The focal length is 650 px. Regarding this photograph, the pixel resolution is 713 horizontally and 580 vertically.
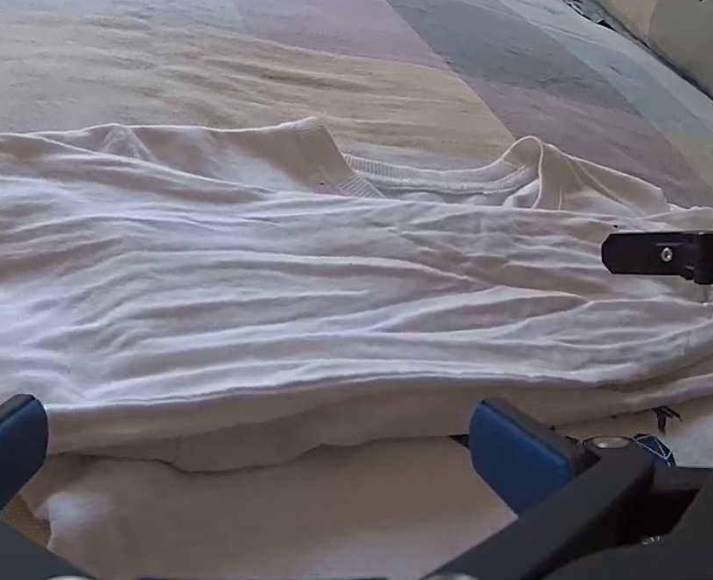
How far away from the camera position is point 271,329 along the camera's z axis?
0.694ft

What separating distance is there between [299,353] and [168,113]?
0.17 m

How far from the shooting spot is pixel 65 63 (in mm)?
314

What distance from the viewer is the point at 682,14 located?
2.740ft

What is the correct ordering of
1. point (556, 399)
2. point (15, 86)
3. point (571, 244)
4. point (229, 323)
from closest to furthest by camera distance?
point (229, 323)
point (556, 399)
point (15, 86)
point (571, 244)

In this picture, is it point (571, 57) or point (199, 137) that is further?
point (571, 57)

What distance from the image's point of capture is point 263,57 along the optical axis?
0.40 metres

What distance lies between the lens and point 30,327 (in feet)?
0.57

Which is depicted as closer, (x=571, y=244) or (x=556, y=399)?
(x=556, y=399)

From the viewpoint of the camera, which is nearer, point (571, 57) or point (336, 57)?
point (336, 57)

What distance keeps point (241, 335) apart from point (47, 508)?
0.281 ft

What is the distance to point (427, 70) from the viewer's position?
47.7cm

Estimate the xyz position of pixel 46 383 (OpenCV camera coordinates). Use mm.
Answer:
(-80, 26, 156)

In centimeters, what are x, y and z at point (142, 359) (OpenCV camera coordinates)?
(-6.1, 2.1, 18.0)

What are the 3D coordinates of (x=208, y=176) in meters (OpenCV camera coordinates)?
(-0.066, -0.051, 0.282)

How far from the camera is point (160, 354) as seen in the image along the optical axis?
183mm

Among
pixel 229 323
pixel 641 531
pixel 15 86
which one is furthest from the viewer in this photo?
pixel 15 86

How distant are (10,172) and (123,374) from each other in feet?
0.34

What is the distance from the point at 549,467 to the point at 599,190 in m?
0.34

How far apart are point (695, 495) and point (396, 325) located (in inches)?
6.25

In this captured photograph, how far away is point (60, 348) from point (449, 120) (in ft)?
1.04

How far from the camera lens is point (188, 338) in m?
0.20

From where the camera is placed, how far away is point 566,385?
243mm
